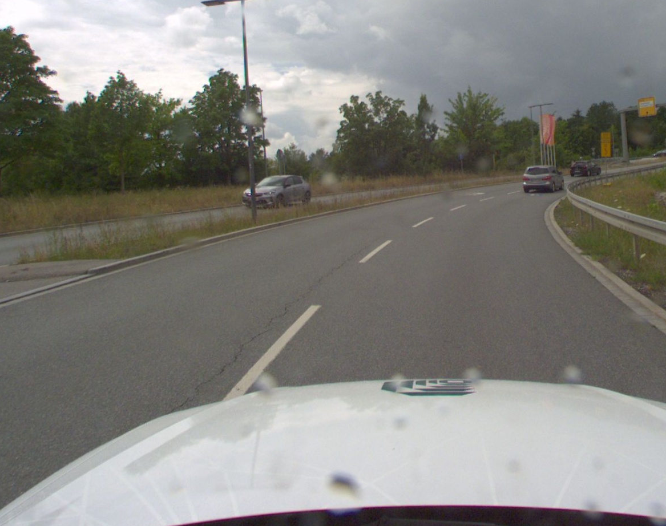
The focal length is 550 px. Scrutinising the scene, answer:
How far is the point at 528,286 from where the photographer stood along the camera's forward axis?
717cm

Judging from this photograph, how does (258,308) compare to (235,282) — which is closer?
(258,308)

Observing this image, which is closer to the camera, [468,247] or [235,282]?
[235,282]

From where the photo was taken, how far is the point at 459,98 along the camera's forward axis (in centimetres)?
6160

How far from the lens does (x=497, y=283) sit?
24.5 ft

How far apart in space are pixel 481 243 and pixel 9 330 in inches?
319

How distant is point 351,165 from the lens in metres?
53.0

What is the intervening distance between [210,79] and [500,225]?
35.3 m

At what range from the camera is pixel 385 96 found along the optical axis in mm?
50844

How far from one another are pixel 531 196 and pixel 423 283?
72.5ft

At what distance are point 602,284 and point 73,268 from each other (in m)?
7.85

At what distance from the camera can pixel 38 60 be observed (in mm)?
36944

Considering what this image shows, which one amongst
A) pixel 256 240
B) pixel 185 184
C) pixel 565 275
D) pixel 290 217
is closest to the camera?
pixel 565 275

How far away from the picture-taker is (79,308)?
7.04m

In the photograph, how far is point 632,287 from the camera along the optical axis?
6661mm

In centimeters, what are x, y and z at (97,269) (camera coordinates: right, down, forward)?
(-344, 3, 916)

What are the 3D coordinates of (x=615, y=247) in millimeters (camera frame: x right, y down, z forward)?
(4916, -213, 9032)

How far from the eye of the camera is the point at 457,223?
1580cm

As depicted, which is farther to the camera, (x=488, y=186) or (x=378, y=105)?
(x=378, y=105)

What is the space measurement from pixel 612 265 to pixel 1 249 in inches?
513

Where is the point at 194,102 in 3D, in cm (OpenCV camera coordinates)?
(-1063, -1263, 4477)

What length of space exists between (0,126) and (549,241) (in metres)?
34.9

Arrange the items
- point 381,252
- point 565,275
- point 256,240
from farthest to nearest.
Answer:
point 256,240, point 381,252, point 565,275
